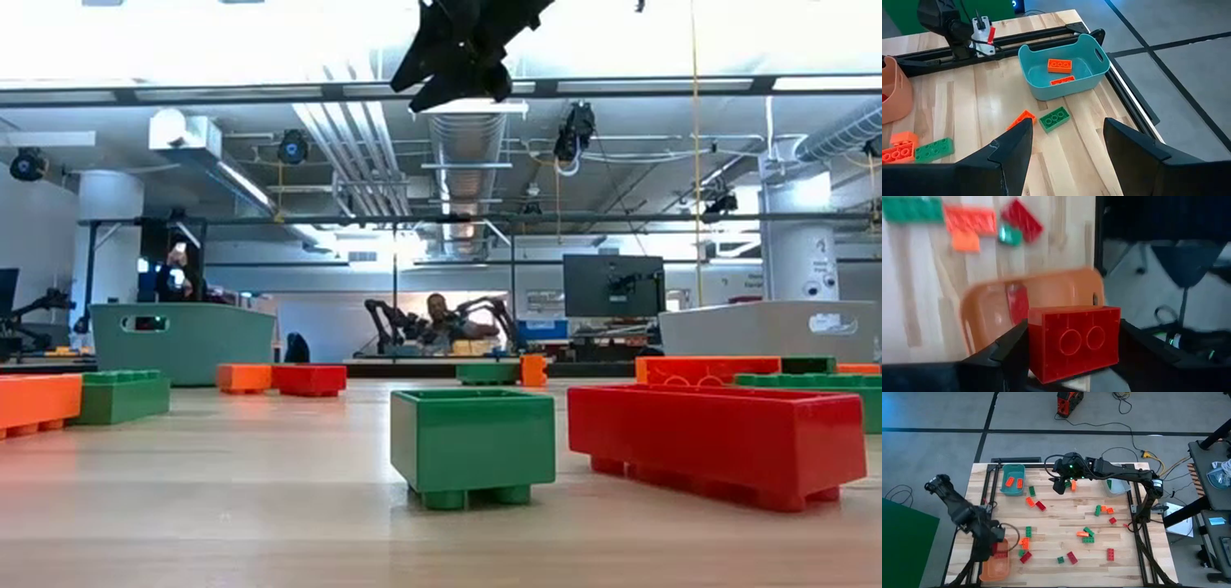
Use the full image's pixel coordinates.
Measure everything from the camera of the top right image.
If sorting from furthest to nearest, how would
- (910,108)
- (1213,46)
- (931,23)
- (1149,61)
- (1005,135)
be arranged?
(1213,46) > (1149,61) > (910,108) > (931,23) > (1005,135)

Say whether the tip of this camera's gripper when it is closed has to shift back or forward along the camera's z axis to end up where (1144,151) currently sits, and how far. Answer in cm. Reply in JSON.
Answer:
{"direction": "back", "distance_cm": 4.1}

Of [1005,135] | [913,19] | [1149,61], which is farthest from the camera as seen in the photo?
[1149,61]

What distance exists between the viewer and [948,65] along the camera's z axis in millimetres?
488

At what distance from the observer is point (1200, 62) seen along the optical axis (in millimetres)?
1749

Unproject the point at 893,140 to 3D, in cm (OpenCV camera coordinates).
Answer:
(-32.5, 8.9, 35.2)

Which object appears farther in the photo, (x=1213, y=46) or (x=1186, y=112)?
(x=1213, y=46)

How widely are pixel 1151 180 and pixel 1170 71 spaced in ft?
6.349

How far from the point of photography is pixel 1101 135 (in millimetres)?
404

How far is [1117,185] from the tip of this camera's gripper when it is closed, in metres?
0.308

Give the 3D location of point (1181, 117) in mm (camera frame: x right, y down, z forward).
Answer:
(996, 166, 1399)

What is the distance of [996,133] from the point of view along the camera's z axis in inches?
15.72

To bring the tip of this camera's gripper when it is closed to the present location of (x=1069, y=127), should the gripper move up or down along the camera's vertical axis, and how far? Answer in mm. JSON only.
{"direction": "down", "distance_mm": 53}

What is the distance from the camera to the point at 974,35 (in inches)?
21.75

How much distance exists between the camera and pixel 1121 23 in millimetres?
2078

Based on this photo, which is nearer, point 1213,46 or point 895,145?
point 895,145

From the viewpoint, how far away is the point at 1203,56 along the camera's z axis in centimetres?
179.5

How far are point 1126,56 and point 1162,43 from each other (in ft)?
1.629

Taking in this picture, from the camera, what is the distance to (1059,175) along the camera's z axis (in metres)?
0.356

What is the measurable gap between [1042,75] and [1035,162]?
229 millimetres

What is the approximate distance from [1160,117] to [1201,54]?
0.995 meters

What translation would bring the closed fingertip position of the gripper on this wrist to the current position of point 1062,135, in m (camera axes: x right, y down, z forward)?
(0.005, 0.070, 0.292)

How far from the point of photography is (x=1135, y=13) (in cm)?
220.0

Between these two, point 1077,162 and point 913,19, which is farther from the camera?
point 913,19

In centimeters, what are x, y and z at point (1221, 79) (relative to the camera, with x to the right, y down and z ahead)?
(153.5, -15.5, 162.8)

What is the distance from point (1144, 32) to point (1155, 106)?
0.984 m

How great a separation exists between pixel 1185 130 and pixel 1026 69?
140.6 centimetres
